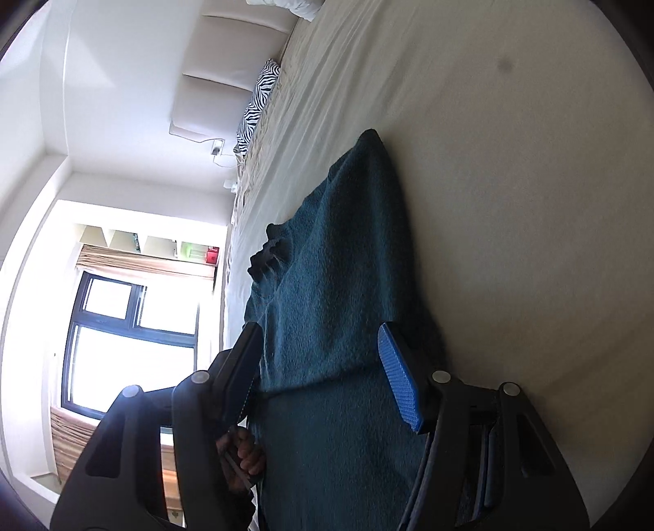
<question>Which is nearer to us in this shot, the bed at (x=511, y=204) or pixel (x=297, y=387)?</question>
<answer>That's the bed at (x=511, y=204).</answer>
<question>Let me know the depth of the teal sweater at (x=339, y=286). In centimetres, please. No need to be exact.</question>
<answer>It's 21 centimetres away.</answer>
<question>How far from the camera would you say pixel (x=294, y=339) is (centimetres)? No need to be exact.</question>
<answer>Close to 27 centimetres.</answer>
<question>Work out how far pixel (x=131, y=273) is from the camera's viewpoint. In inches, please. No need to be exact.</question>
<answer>Looks like 104 inches.</answer>
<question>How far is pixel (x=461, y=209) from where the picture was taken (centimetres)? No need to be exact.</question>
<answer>13 centimetres or so.</answer>
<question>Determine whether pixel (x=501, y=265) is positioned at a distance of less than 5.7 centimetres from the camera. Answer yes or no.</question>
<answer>no</answer>
